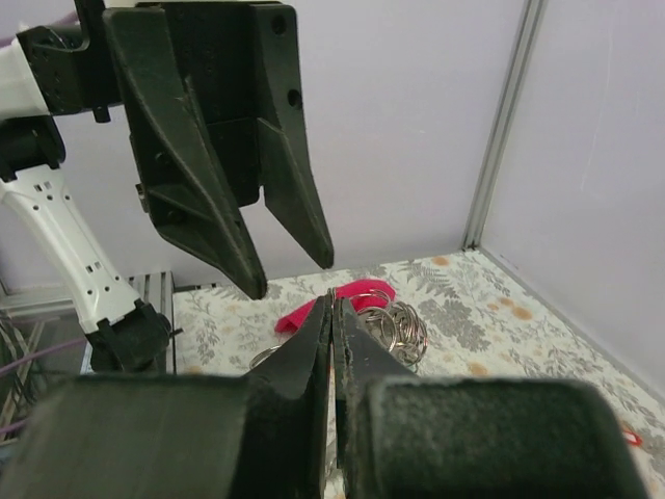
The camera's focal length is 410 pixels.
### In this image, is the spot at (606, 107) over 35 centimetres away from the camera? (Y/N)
Y

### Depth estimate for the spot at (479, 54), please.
About 80.4 centimetres

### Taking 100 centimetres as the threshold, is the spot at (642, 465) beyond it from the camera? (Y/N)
N

